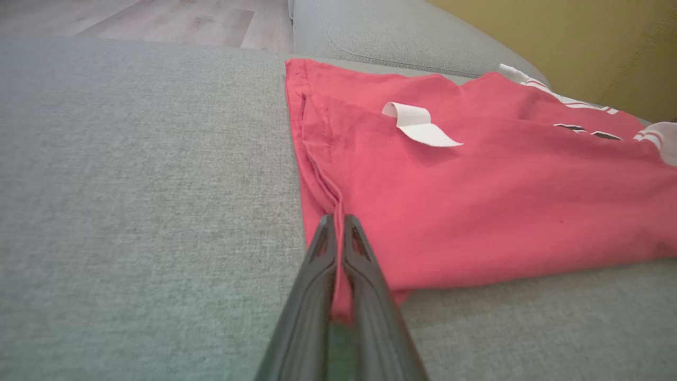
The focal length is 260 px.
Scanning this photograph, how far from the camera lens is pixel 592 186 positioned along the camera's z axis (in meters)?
0.145

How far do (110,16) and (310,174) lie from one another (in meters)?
1.950

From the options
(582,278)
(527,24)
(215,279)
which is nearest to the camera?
(215,279)

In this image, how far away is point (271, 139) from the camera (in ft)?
0.484

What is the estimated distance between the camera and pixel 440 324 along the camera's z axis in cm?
9.5

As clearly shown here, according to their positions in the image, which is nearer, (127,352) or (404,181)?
(127,352)

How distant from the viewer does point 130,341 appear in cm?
7.6

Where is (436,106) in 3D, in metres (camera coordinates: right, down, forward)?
(0.078, -0.078, 0.208)

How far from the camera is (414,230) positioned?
0.113m

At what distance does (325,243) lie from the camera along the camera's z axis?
91 mm

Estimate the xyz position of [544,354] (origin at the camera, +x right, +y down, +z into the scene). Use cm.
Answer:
(7.8, 5.8, 9.5)

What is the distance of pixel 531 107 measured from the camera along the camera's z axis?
221 mm

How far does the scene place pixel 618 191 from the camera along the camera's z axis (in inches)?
5.75

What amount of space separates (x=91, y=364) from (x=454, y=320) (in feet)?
0.389

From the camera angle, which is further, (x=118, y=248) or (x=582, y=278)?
(x=582, y=278)

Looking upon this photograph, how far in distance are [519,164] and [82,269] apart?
0.210m

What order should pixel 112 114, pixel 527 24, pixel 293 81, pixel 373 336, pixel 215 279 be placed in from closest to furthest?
pixel 373 336 → pixel 215 279 → pixel 112 114 → pixel 293 81 → pixel 527 24

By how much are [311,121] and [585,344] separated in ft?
0.540

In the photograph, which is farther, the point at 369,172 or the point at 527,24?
the point at 527,24

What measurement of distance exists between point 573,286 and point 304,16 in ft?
3.080

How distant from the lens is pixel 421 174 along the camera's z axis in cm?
14.0

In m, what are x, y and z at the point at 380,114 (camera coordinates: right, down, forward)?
(0.026, -0.057, 0.166)

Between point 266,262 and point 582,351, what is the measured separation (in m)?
0.130
